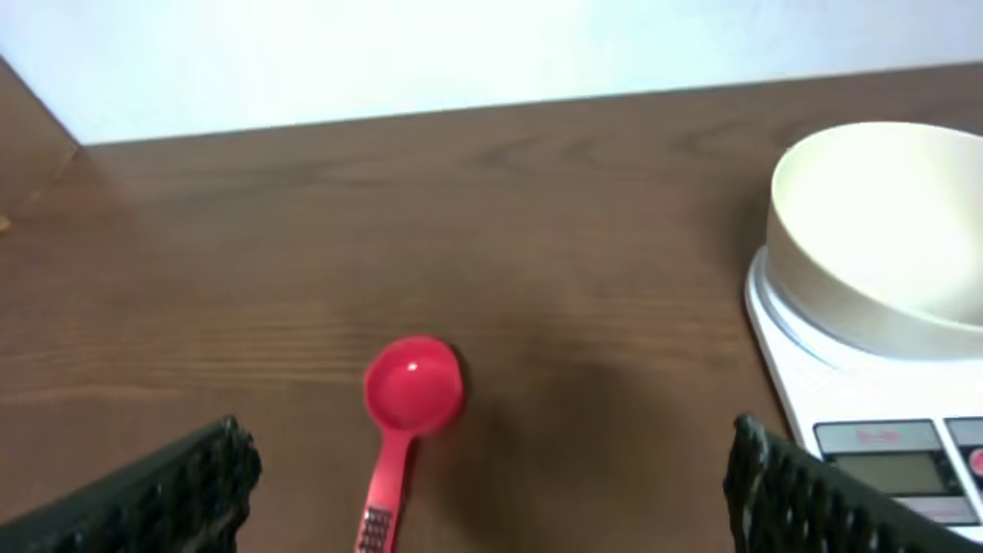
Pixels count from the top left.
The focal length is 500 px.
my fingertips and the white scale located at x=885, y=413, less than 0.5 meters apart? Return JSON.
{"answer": true}
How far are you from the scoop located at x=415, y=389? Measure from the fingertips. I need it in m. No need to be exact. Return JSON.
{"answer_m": 0.26}
